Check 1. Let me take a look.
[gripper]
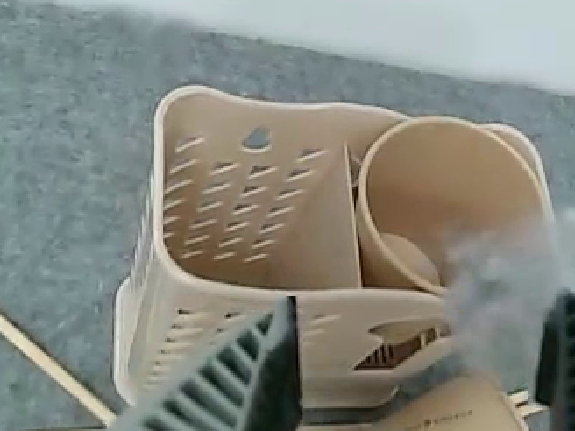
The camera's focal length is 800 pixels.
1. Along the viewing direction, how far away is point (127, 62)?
46.5 centimeters
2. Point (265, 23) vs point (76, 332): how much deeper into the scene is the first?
13.1 centimeters
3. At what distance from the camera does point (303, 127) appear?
32.9 centimeters
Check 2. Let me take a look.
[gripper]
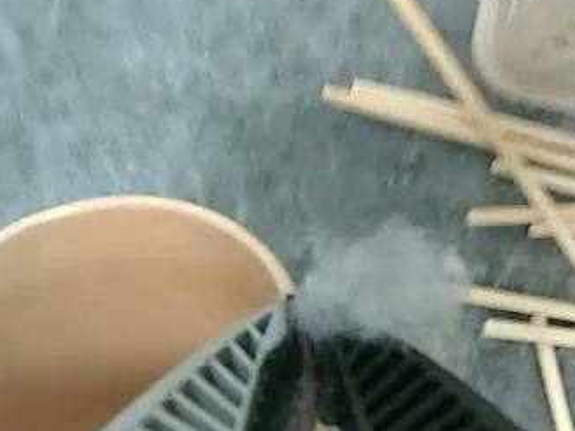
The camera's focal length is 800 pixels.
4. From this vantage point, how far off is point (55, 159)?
24.2 centimeters
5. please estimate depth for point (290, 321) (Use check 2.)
12.9 centimeters
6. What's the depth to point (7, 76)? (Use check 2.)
24.1 centimeters
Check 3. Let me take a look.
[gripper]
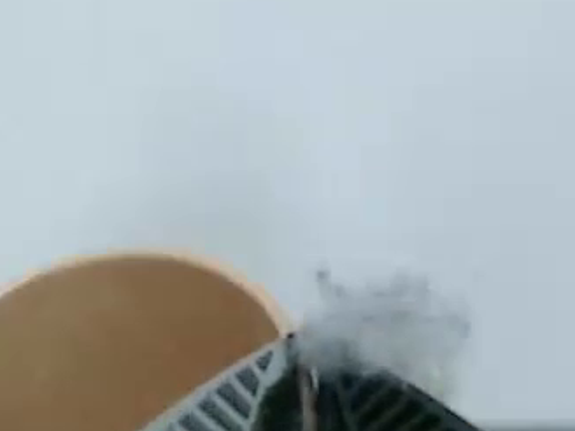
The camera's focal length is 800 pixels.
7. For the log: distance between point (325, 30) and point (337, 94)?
4.0 centimeters
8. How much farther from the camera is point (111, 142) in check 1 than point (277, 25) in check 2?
19.8 centimeters
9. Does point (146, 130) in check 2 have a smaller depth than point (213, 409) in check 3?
No
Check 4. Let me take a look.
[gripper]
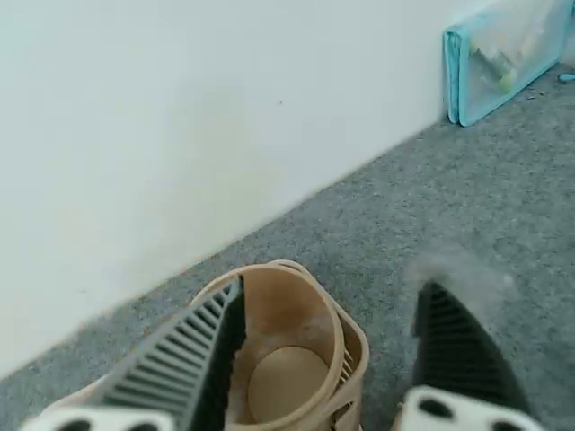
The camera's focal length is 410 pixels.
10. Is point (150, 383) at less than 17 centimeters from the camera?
Yes
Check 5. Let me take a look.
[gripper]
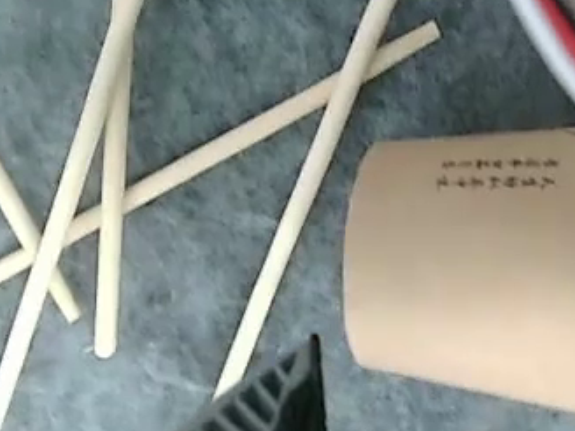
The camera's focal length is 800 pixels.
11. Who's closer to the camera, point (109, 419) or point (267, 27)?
Point (267, 27)
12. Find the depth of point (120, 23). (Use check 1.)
47.2 centimeters
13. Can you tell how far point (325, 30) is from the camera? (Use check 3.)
40.4 centimeters
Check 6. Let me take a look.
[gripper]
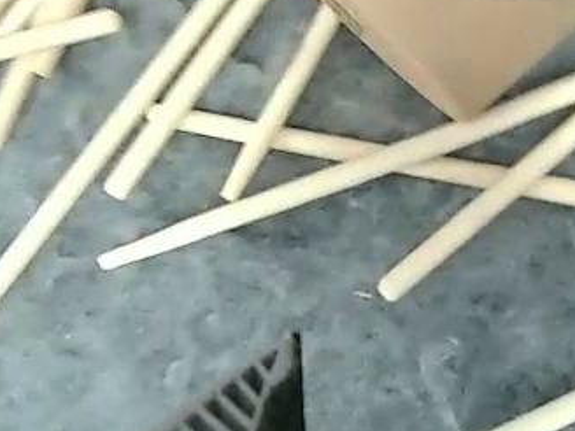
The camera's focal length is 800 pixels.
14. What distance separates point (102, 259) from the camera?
17.4 centimeters
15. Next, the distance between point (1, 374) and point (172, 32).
8.2 centimeters
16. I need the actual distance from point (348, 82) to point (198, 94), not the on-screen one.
3.1 centimeters
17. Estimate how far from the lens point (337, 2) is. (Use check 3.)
39.3 centimeters
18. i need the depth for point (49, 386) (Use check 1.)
38.2 centimeters
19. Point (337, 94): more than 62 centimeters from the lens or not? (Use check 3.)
No
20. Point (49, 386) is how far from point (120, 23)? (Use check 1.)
21.0 centimeters
